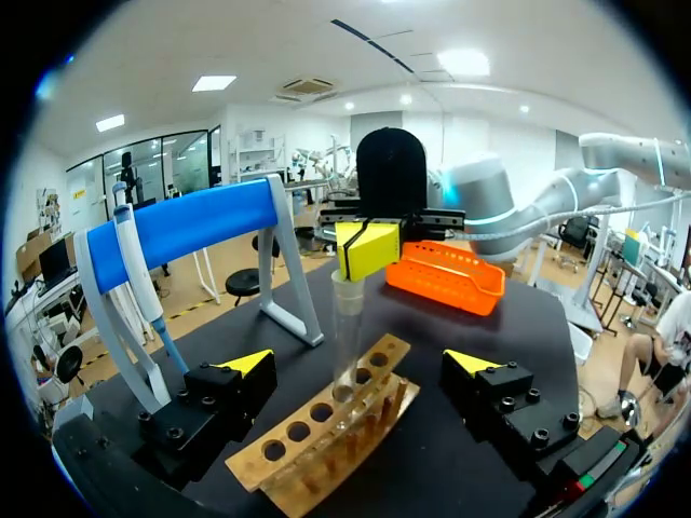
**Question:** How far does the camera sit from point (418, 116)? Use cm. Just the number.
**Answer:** 445.4

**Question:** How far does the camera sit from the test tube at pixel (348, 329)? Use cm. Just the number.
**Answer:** 14.8

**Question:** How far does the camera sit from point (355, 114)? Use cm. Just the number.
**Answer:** 536.1

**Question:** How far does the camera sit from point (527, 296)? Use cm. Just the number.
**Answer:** 50.3

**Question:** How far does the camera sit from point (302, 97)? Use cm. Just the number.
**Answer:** 370.9

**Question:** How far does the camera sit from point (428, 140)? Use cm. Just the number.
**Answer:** 461.2

